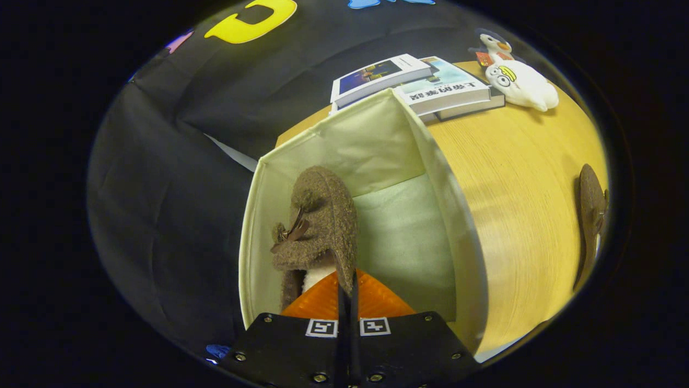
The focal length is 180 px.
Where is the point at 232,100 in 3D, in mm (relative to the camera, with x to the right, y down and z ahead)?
(-467, -454, 541)

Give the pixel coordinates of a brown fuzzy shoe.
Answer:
[321, 222]

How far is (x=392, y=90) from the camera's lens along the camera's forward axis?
0.431 feet

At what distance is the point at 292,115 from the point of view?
0.657 meters

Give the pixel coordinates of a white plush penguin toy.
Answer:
(513,75)

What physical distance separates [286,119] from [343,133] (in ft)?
2.024

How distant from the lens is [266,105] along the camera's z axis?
59.8 cm

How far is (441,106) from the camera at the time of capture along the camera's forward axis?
0.241 meters

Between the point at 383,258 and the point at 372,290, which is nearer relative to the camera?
the point at 372,290

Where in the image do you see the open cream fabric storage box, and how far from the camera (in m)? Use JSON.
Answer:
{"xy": [375, 134], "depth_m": 0.185}

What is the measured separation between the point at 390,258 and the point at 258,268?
176 mm

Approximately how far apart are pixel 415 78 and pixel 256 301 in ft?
1.556

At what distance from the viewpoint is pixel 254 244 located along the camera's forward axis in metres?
0.166

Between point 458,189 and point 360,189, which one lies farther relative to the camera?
point 360,189

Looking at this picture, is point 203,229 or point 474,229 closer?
point 474,229

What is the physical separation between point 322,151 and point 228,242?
2.393 feet

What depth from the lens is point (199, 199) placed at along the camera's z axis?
23.15 inches

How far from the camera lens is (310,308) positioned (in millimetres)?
80

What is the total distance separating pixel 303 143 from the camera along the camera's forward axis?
196 millimetres

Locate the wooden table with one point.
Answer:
[518, 178]

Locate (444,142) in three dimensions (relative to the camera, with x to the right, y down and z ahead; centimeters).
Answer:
(17.1, -10.5, 26.4)
